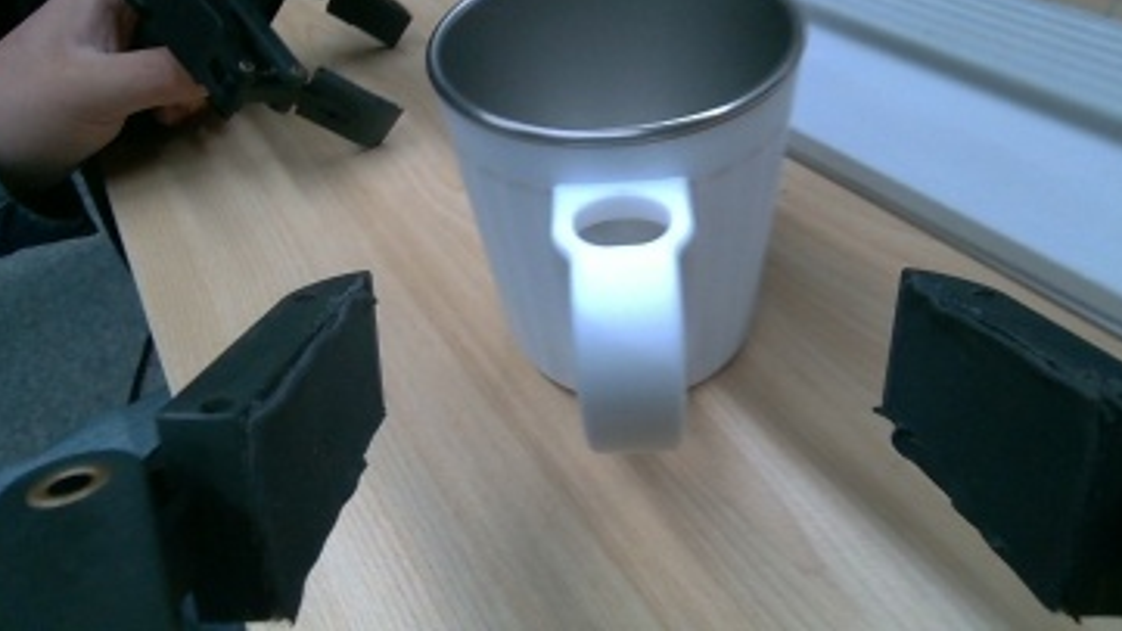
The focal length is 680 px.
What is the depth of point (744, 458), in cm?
18.6
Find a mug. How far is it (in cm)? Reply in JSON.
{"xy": [613, 60], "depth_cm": 19.4}
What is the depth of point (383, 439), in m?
0.201
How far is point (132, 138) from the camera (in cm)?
33.0
